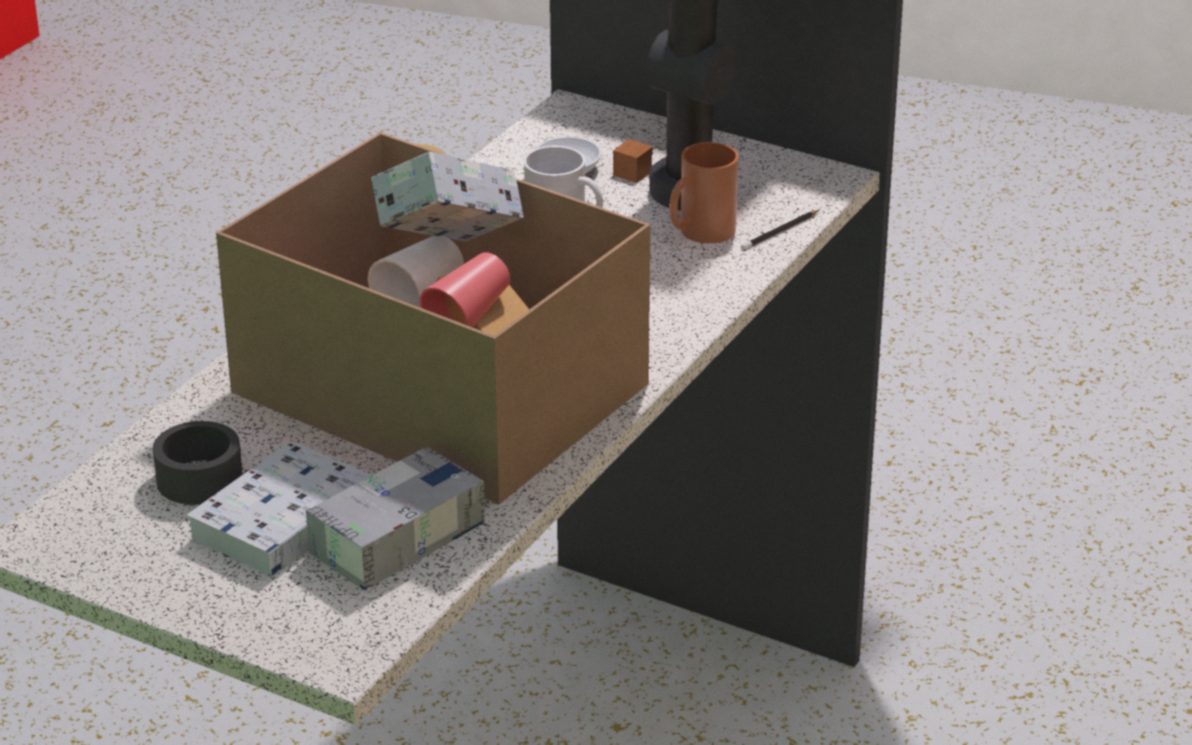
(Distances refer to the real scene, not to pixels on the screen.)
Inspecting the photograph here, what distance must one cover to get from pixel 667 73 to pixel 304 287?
0.679m

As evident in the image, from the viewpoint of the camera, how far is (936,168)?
5412mm

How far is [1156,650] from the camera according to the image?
410.3cm

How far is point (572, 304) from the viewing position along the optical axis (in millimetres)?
2954

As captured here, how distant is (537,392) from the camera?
9.682ft

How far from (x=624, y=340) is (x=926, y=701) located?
3.823 feet

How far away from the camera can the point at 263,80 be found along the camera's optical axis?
5.755 metres

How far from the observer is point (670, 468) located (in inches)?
159.94

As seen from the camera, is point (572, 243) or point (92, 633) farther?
point (92, 633)

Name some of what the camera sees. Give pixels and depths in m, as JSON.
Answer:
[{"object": "box", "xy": [447, 196], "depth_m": 2.997}, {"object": "book", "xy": [271, 507], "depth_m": 2.897}]

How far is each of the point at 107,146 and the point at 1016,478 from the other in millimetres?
2109

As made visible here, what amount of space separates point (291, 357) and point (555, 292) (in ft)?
1.130

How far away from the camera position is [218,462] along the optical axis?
294.6 cm

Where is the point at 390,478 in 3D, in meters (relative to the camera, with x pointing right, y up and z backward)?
(-0.226, -0.116, -2.901)

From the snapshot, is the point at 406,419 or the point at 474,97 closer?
the point at 406,419

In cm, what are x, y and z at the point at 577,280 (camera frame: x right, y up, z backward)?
(-2.0, 10.2, -294.7)

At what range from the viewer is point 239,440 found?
2981 millimetres

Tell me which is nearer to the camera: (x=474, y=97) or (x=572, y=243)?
(x=572, y=243)
